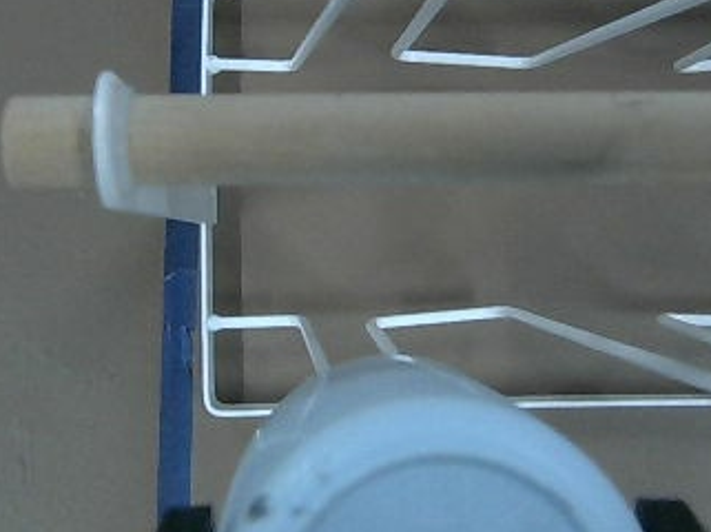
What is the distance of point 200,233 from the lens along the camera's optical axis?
0.316m

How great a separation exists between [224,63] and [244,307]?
75 mm

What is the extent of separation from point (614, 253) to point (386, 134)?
0.194 metres

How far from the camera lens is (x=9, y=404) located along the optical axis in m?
0.316

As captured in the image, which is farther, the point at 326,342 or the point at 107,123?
the point at 326,342

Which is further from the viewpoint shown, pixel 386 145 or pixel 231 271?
pixel 231 271

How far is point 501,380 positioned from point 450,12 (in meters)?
0.115

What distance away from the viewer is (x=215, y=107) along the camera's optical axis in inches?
5.63

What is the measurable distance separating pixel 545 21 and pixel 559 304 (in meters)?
0.089

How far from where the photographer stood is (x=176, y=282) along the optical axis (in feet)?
1.039

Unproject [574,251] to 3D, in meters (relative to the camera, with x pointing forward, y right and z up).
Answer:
(0.321, 0.068, 0.005)

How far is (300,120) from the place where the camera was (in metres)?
0.143

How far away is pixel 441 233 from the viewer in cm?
31.9

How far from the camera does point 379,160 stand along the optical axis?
0.473 feet

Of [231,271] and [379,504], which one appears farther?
[231,271]

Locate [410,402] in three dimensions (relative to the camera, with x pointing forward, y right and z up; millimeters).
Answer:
(143, 8, -19)

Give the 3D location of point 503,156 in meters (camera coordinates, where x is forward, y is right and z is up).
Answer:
(0.144, 0.021, 0.015)

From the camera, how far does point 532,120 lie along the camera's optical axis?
0.473 feet

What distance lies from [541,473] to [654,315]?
194 millimetres

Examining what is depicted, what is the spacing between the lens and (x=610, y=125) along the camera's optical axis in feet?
0.475

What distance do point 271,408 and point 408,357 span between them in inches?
1.75
